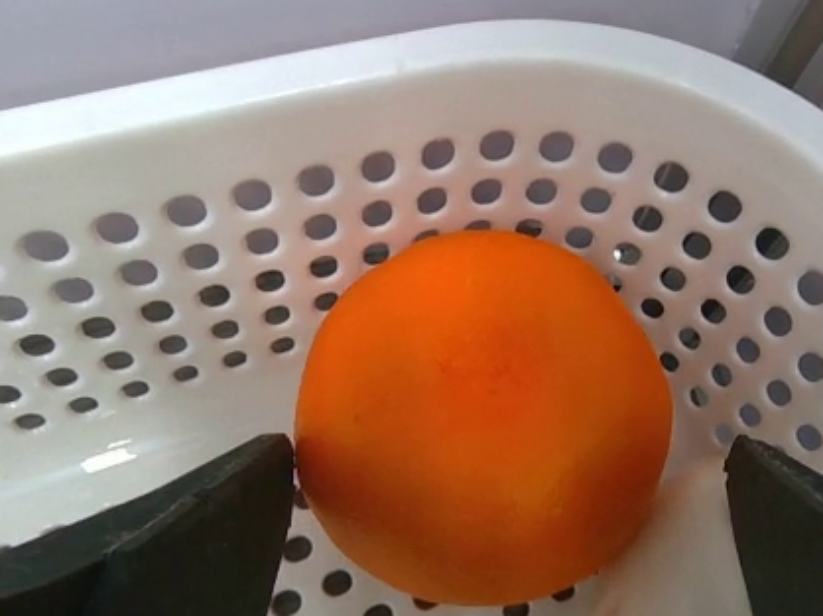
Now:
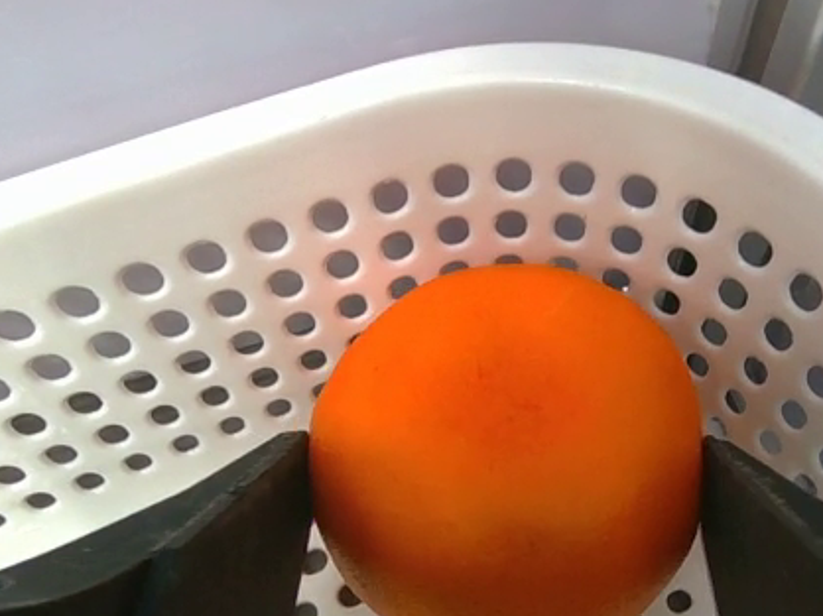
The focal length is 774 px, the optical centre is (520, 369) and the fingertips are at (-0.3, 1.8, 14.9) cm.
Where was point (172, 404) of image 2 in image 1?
[127, 350]
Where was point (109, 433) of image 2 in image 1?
[57, 376]
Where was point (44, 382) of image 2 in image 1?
out of view
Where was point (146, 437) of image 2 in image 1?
[95, 381]
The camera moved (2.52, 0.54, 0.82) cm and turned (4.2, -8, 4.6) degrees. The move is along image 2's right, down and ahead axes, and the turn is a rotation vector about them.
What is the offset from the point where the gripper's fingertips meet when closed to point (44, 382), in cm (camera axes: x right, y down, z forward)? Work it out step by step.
Match in image 1: out of view, so can't triangulate
Depth by eye ≈ 14.5 cm
Right of the camera = (x - centre x) * depth / focal length = (44 - 520) * 14.5 / 774 = -8.9 cm
Down from the camera = (y - centre y) * depth / focal length = (382 - 369) * 14.5 / 774 = 0.2 cm
Offset = (right, down, depth) - fingertips = (-8.9, 0.2, 14.5) - (-0.3, 1.8, 14.9) = (-8.6, -1.6, -0.4) cm
Between the fingers? no
